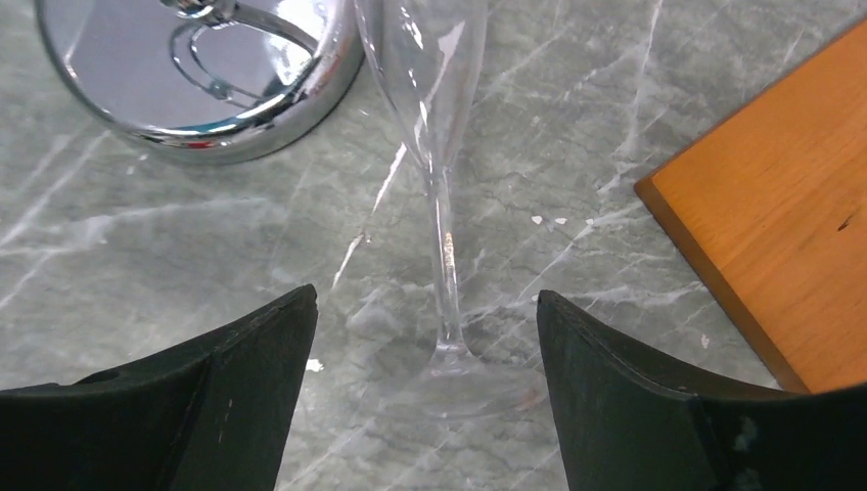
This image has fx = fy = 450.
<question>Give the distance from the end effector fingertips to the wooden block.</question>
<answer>14.4 cm.</answer>
